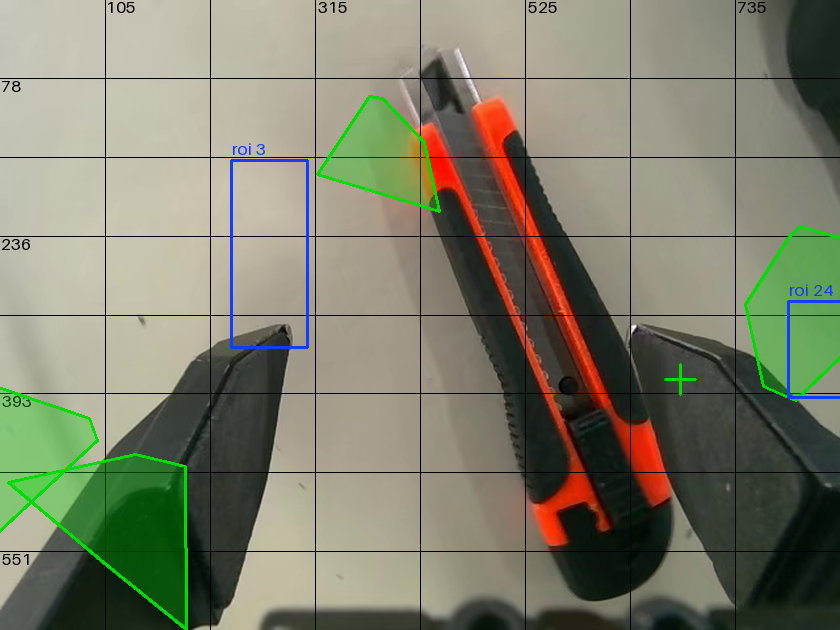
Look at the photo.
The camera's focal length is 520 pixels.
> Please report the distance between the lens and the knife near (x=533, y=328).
12.2 cm
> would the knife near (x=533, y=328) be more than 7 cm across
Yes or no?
No
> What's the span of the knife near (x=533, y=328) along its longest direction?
13.8 cm
